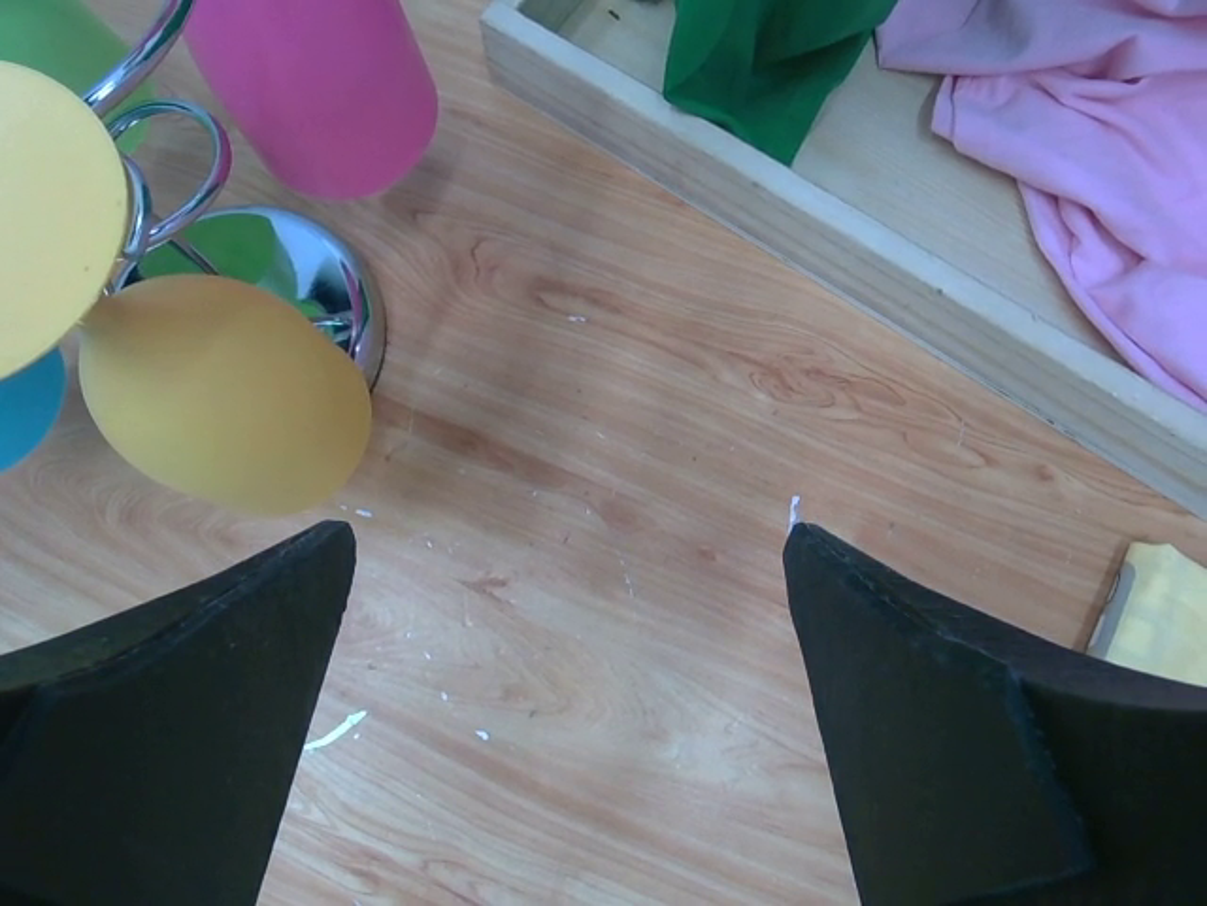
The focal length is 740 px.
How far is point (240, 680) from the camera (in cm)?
10.4
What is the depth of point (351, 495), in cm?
38.0
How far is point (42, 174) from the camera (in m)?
0.150
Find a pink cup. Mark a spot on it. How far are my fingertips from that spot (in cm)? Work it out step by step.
Where the fingertips would meet: pixel (565, 545), depth ≈ 14.9 cm
Pink cup: pixel (325, 83), depth ≈ 25.5 cm
Forward = object depth - fingertip depth = 25.5 - 14.9 = 10.6 cm
Right of the fingertips ≈ -8.9 cm
Down from the fingertips ≈ -14.7 cm
Straight-line distance = √(forward² + right² + down²) = √(10.6² + (-8.9)² + (-14.7)²) = 20.2 cm
